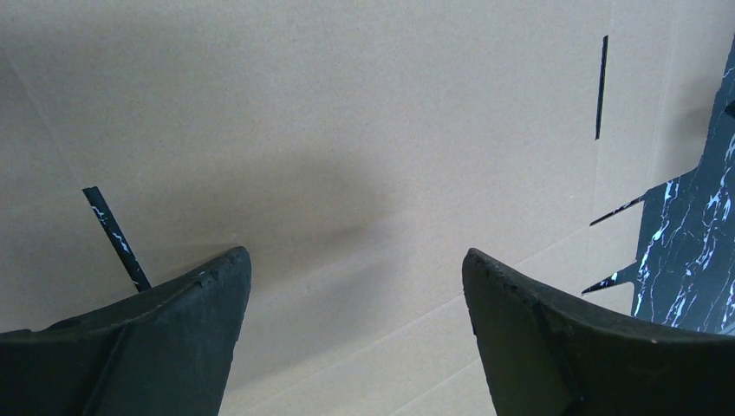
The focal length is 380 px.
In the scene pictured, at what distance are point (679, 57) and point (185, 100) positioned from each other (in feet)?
0.99

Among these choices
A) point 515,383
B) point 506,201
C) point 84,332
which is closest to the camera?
point 84,332

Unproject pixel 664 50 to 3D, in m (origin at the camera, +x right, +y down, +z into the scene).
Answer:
(0.192, -0.102, 0.234)

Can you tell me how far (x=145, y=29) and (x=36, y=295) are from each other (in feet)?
0.31

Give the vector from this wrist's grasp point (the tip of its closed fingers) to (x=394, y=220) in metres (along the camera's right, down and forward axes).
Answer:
(0.019, -0.013, 0.029)

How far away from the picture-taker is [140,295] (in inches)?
3.74

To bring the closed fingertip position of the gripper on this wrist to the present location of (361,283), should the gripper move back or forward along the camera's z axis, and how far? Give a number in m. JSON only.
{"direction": "forward", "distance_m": 0.032}

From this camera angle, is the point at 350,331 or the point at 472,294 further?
the point at 350,331

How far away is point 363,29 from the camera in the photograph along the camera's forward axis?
0.14m

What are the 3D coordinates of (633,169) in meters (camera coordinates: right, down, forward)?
(0.191, -0.030, 0.260)

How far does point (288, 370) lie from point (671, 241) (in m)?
0.35

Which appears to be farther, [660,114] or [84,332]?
[660,114]

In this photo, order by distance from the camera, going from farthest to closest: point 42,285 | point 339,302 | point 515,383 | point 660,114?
1. point 660,114
2. point 339,302
3. point 42,285
4. point 515,383

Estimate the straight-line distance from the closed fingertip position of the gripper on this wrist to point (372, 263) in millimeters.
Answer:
33

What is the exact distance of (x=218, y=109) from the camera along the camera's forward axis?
12.9cm

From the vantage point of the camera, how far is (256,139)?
0.453ft

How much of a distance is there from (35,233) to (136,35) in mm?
70

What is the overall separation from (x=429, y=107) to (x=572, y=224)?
147mm

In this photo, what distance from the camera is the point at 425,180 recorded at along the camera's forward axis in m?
0.18

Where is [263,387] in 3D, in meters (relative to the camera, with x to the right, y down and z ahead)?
(-0.046, 0.083, 0.175)

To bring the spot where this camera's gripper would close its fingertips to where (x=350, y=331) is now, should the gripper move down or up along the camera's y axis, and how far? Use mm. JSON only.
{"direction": "down", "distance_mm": 43}

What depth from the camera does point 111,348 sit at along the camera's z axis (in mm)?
67

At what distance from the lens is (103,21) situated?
4.26 inches

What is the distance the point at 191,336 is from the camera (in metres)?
0.10

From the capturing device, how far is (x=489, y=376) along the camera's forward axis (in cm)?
12.0

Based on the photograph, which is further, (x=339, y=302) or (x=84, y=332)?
(x=339, y=302)
